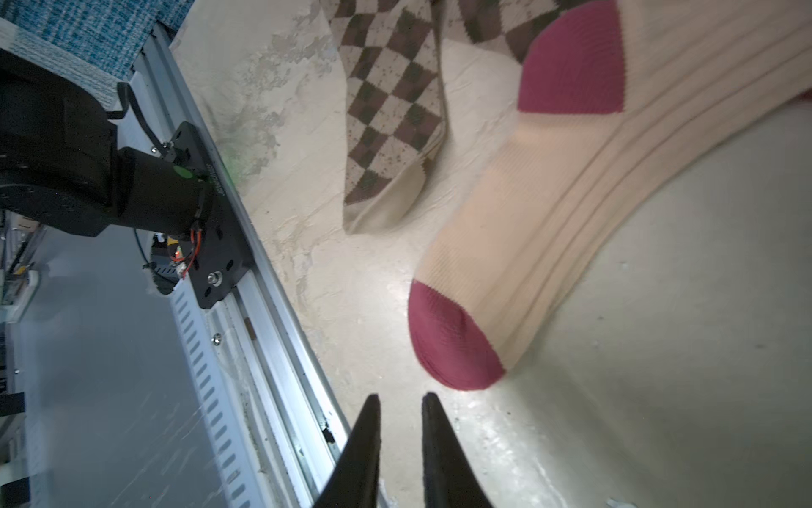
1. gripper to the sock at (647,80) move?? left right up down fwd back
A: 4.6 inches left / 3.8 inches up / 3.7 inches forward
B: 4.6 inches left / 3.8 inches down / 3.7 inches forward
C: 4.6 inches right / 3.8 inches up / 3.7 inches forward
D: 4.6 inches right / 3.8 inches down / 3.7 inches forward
C
